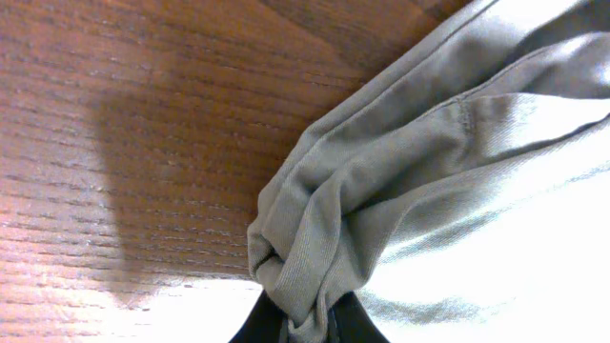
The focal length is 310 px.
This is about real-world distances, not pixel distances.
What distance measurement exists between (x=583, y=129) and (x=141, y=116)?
14.0cm

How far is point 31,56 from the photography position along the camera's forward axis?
0.212 ft

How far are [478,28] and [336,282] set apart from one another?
8.2 cm

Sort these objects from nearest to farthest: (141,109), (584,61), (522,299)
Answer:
1. (141,109)
2. (584,61)
3. (522,299)

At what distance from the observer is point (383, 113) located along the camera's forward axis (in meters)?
0.09

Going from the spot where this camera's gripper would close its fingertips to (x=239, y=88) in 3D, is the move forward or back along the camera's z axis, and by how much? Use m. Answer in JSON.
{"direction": "back", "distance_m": 0.018}

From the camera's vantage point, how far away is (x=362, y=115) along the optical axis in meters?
0.09

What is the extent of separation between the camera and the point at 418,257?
0.11 m

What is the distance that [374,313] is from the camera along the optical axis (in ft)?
0.37

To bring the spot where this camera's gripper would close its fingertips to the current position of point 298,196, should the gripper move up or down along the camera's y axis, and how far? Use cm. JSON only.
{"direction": "up", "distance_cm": 2.7}

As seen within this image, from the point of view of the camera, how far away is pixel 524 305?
0.448ft

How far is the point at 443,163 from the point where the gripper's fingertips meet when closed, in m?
0.06

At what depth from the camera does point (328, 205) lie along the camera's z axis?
8.8 centimetres

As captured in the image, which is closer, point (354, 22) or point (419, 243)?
point (354, 22)

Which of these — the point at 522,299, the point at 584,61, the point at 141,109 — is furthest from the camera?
the point at 522,299

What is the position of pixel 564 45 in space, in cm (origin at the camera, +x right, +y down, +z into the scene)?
(8.0, -4.0, 9.5)

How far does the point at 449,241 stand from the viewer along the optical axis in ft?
0.35

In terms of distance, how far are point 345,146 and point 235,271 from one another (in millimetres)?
49

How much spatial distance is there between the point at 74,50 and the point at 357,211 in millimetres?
81

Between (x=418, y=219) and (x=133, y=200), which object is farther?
(x=418, y=219)

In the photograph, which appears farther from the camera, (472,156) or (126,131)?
(472,156)

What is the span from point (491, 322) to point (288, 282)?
0.359 ft

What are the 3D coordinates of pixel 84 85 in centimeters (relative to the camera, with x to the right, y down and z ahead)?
(-5.0, -1.9, 6.8)

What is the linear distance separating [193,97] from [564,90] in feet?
0.38

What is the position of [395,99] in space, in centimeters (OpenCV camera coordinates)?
(2.5, -2.1, 8.8)

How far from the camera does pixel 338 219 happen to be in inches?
3.50

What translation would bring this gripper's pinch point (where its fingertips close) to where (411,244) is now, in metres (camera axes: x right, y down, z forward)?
(0.036, -0.010, 0.008)
